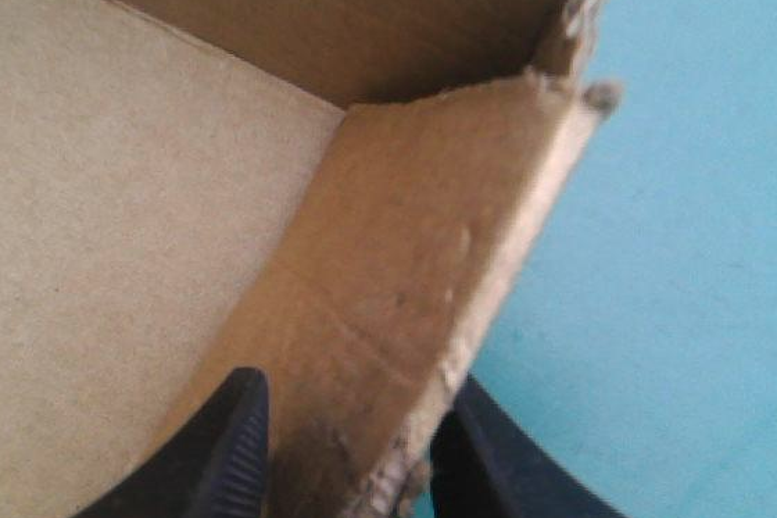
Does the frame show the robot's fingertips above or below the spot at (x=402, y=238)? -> Below.
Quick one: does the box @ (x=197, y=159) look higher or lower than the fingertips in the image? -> Higher.
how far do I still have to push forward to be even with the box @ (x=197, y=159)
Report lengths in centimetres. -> 9.2 centimetres.
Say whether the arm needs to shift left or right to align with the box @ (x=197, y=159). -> Left.
